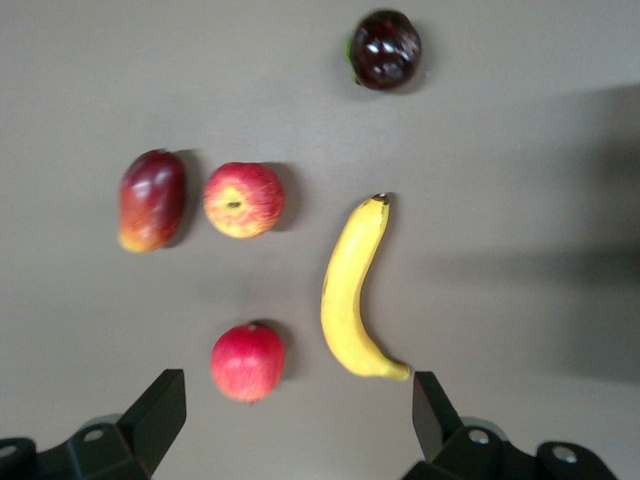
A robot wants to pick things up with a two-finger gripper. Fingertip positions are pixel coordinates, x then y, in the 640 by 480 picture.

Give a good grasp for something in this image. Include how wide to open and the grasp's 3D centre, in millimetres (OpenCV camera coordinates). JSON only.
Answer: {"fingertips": [[237, 153], [261, 243]], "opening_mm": 90, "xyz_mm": [-72, -44, 378]}

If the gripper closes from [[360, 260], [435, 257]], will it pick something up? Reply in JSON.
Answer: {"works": false, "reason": "finger_hits_object"}

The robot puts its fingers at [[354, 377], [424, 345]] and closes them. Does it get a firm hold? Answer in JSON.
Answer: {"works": false, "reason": "off_balance"}

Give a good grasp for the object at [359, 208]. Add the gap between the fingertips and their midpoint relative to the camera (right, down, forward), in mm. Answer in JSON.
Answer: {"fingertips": [[317, 293], [375, 291]], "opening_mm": 62, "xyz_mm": [23, 50, 400]}

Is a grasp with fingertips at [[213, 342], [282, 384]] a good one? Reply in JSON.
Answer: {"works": true}

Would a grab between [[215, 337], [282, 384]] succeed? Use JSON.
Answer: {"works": true}

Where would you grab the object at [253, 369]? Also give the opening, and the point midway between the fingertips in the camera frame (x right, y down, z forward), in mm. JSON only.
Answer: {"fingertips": [[219, 331], [280, 389]], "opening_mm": 90, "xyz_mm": [-79, 124, 415]}

